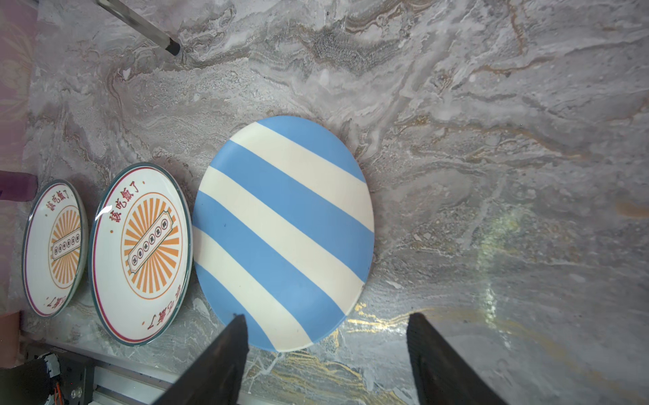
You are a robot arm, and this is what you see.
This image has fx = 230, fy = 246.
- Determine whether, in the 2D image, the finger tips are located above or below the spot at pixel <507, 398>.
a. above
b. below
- a
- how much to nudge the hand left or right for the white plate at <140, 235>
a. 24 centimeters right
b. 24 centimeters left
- b
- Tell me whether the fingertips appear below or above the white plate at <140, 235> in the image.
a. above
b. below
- b
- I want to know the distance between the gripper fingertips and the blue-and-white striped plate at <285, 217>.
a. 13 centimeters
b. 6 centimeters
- a
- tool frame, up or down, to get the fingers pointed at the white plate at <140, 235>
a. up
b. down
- b
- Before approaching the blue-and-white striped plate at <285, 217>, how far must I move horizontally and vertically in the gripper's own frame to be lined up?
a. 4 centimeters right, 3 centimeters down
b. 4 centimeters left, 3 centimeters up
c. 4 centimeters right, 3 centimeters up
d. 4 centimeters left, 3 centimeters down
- d
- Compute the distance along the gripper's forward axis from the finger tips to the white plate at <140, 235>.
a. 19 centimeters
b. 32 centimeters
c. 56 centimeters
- a
